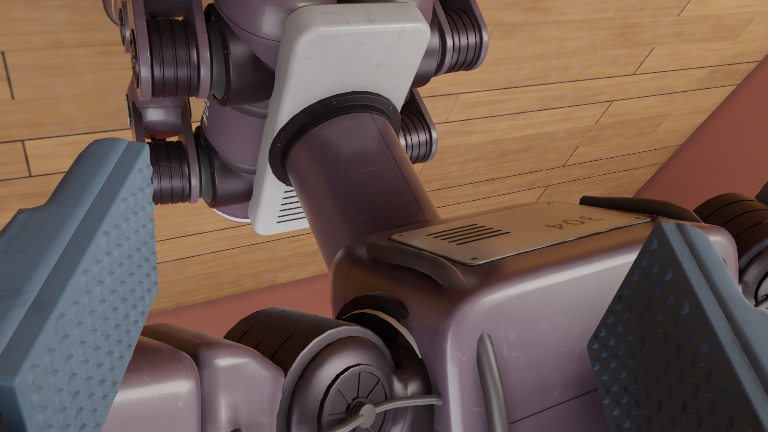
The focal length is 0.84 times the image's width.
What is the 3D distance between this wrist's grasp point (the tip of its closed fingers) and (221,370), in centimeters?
25.2

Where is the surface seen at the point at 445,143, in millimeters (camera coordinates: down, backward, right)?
(-247, -2208, 210)

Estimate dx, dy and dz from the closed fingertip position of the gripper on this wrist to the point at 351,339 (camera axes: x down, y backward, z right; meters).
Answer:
(0.071, -0.283, -0.023)

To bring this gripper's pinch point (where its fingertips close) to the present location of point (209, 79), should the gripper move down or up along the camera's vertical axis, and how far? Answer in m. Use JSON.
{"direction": "up", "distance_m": 0.175}

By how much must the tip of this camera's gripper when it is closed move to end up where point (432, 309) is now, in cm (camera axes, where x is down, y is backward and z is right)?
(5.7, -32.0, 3.2)

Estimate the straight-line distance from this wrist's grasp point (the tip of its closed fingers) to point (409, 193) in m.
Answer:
0.664

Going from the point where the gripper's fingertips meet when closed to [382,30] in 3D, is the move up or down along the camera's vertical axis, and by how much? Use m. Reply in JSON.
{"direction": "up", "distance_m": 0.230}

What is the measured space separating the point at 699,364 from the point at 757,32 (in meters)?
2.816

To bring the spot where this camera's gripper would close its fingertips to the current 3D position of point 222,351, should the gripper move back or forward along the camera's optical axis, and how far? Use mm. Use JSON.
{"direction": "forward", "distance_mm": 224}

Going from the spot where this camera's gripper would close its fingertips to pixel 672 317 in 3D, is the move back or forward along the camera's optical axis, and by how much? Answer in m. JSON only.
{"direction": "back", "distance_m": 0.018}

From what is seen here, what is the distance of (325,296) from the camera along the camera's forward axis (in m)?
2.595

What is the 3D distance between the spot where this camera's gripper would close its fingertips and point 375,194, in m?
0.650

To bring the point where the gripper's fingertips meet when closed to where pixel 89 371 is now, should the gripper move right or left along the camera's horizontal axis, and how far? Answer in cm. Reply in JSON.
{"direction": "left", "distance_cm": 4.6}

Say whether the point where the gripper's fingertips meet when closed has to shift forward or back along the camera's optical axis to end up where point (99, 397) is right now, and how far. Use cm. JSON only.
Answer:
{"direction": "back", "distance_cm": 2.4}

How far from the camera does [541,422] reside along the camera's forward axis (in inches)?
18.81

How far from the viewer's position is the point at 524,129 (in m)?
2.348

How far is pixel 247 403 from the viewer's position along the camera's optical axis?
1.202ft

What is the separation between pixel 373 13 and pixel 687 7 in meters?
1.736

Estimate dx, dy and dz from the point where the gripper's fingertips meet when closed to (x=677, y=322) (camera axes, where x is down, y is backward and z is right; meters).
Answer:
(0.010, 0.019, 0.049)

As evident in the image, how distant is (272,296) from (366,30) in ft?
6.198
